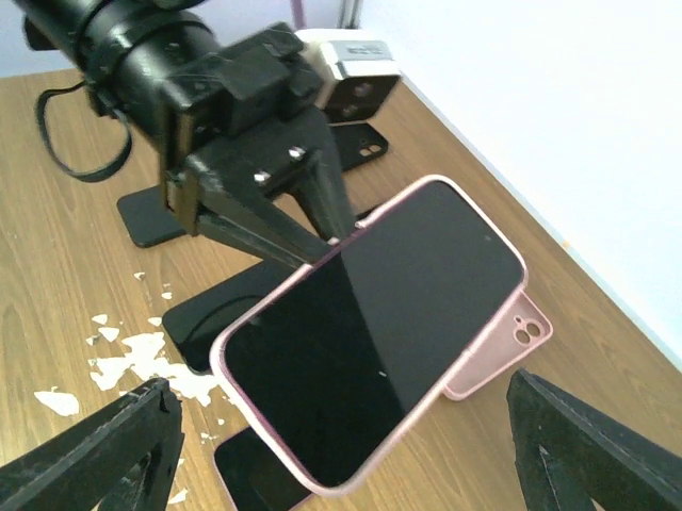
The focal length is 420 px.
which one is more distant the spot at (363, 154) or the spot at (375, 51)
The spot at (363, 154), I'd say.
Which object lies further away from the lens, the spot at (476, 188) or the spot at (276, 273)?
That's the spot at (476, 188).
Tell me if the spot at (485, 456) is nearer to the camera than 0.7 meters. (yes/no)
yes
Checking: how far is the spot at (126, 457) from my camera right now (meters)?
About 0.072 meters.
In this photo, does the spot at (36, 152) lie less than 0.34 meters from the point the shot was taken from? (yes/no)
no
